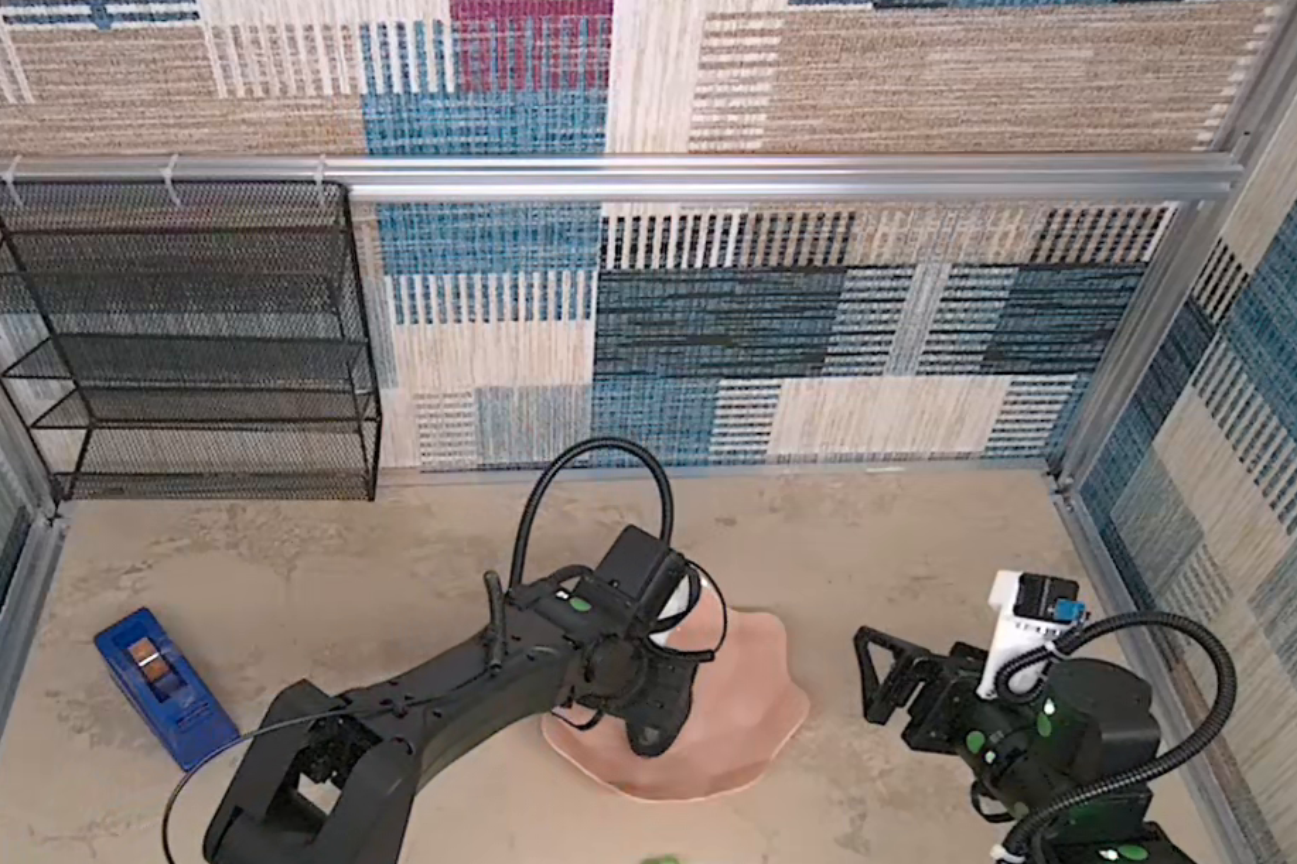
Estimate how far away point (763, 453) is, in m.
1.266
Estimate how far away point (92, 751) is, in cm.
101.9
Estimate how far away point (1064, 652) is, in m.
0.712
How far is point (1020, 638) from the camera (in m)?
0.742
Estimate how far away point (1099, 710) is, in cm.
62.9
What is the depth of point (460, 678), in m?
0.644
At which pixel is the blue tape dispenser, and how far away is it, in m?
(139, 654), 0.995 m
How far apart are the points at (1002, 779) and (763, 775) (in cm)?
23.1
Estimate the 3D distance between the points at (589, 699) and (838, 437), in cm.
54.1
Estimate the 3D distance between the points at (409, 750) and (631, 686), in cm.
30.5
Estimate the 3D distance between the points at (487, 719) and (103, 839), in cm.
48.5
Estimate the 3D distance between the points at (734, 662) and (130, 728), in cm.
58.3
